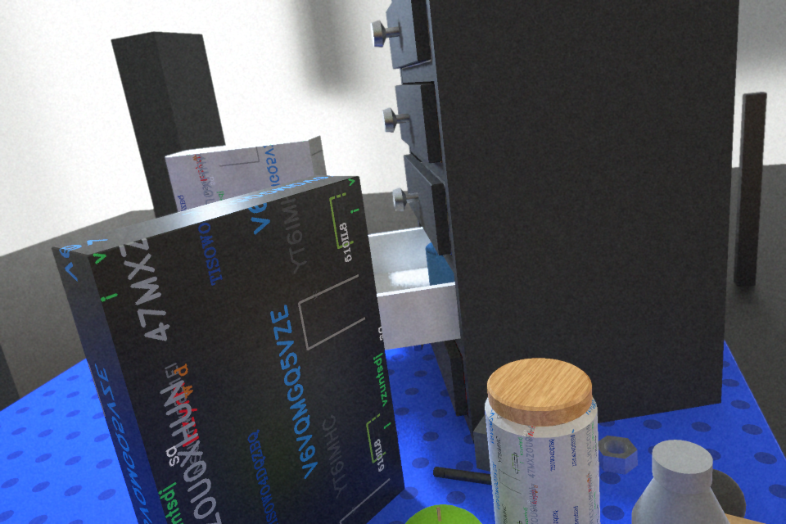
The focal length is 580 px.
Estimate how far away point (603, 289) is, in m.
0.56
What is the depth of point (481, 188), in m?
0.52
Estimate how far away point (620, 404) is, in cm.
60.1
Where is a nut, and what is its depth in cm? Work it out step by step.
Pixel: (617, 454)
Edges: (618, 436), (618, 472)
Span in the image = 472 − 436 = 36 px
Actual span ≈ 3.4 cm
Depth = focal length × actual span ÷ span in the image = 580 × 3.4 ÷ 36 = 54.8 cm
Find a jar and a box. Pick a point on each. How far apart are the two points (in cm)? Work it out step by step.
Jar: pixel (543, 444), depth ≈ 38.4 cm
Box: pixel (242, 358), depth ≈ 39.3 cm
Gap in the image plane ≈ 20.7 cm
Depth gap = 39.3 − 38.4 = 0.9 cm
Straight-line distance = √(gap in the image plane² + depth gap²) = √(20.7² + 0.9²) = 20.7 cm
